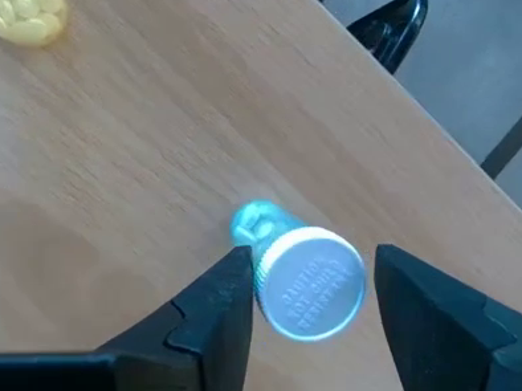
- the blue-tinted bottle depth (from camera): 3.7 inches.
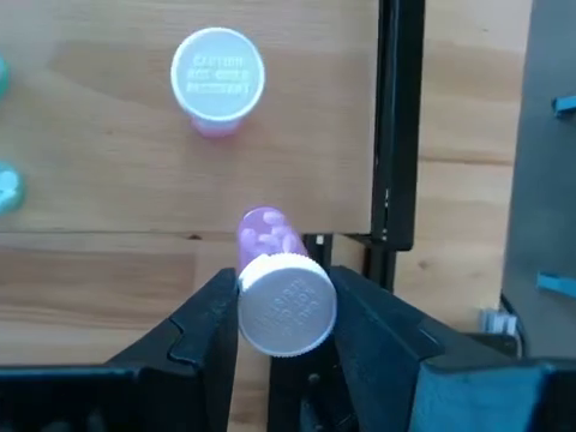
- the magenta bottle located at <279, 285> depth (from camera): 3.7 inches.
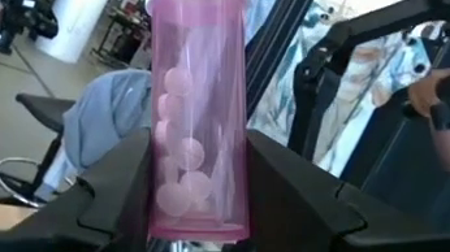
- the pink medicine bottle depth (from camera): 3.7 inches.
